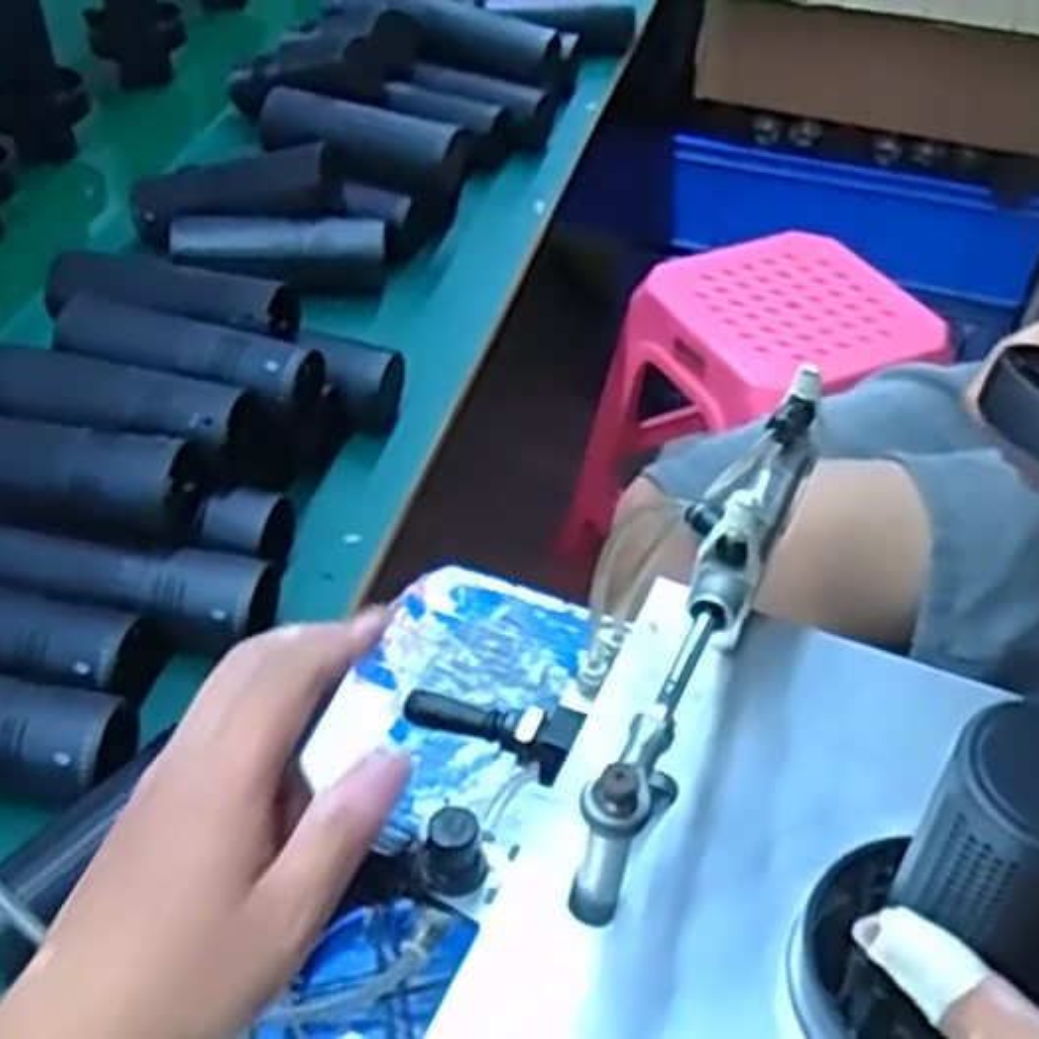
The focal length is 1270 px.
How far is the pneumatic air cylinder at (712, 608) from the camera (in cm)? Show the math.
Opposite edges: (808, 363), (577, 919)
Real size ~ 23.3 cm
Size in the image = sqrt((808 - 577)**2 + (919 - 363)**2) = 602 px
Depth = focal length * real size / size in the image = 1270 * 23.3 / 602 = 49.2 cm
